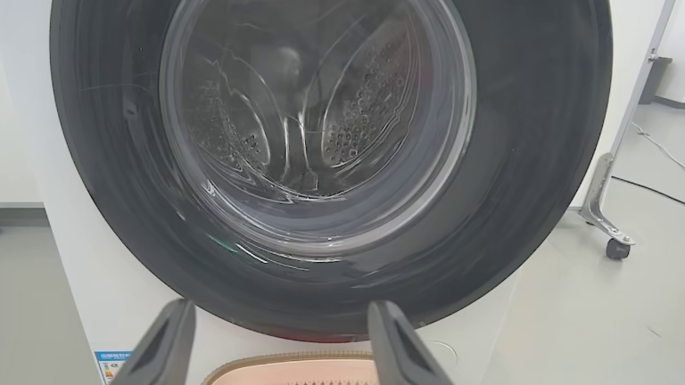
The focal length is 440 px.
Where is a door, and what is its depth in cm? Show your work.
Pixel: (540, 107)
Edges: (65, 135), (598, 135)
Size in the image = 598 - 65 = 533 px
Physical size ≈ 44.9 cm
Depth = focal length × physical size / size in the image = 440 × 44.9 / 533 = 37.1 cm
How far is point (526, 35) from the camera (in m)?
0.34
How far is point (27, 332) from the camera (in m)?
0.79
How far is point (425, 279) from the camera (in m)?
0.45
